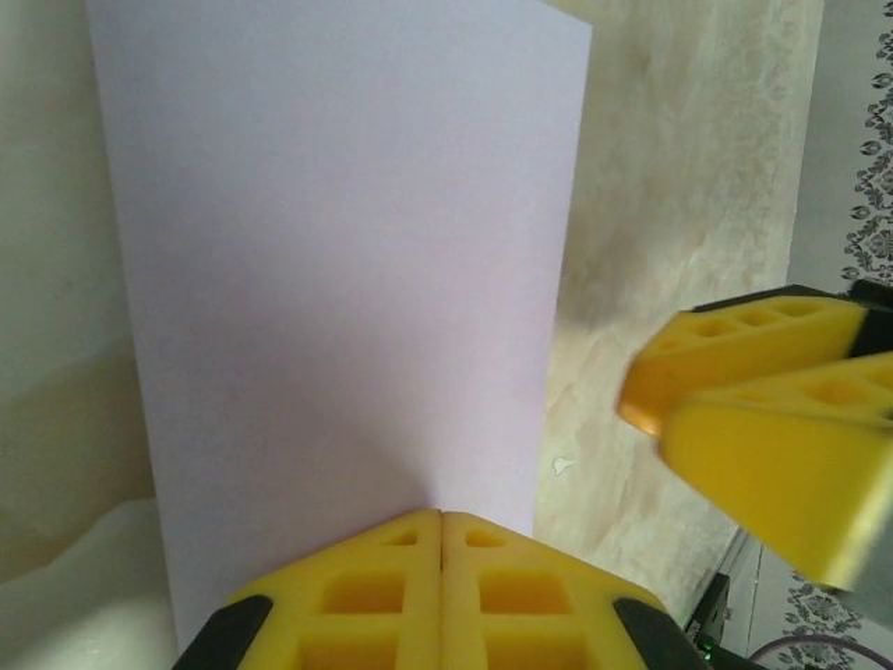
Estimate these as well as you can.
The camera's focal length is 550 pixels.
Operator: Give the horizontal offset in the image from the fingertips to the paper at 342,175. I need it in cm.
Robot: left by 1.9 cm
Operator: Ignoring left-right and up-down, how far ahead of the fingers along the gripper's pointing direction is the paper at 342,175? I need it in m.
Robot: about 0.037 m
